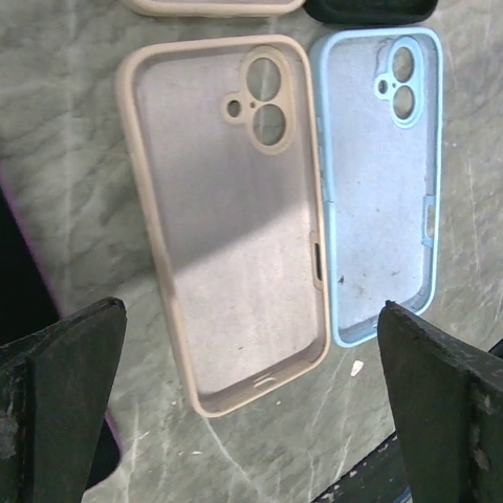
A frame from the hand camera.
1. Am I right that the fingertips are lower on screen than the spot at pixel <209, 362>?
no
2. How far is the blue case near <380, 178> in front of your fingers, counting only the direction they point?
9.3 cm
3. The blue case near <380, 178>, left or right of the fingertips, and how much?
right 6.2 cm
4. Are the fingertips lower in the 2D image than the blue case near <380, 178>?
yes
